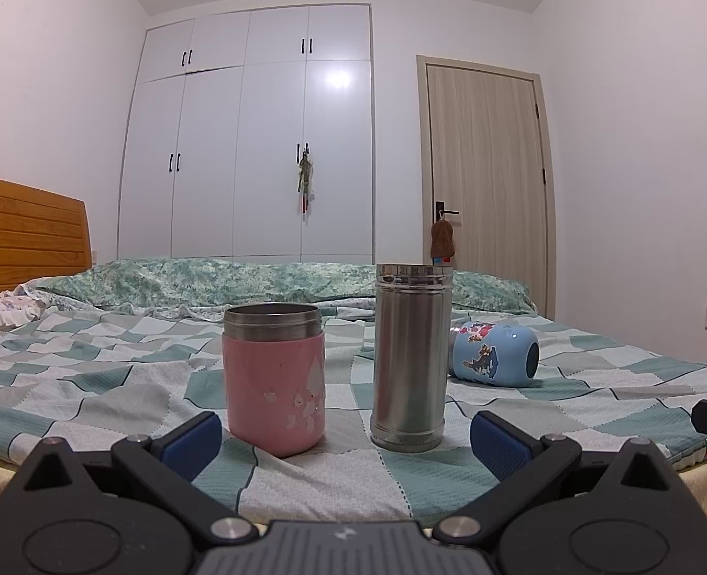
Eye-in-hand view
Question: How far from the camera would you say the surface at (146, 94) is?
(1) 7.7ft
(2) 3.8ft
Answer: 1

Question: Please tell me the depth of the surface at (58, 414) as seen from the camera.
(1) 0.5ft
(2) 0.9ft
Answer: 2

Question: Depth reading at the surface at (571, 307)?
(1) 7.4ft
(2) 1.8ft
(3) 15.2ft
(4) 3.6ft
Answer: 1

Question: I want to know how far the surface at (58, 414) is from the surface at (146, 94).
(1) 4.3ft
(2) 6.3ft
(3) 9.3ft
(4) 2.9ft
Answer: 3

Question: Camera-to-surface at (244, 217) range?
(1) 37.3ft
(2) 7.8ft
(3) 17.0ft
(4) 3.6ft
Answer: 2

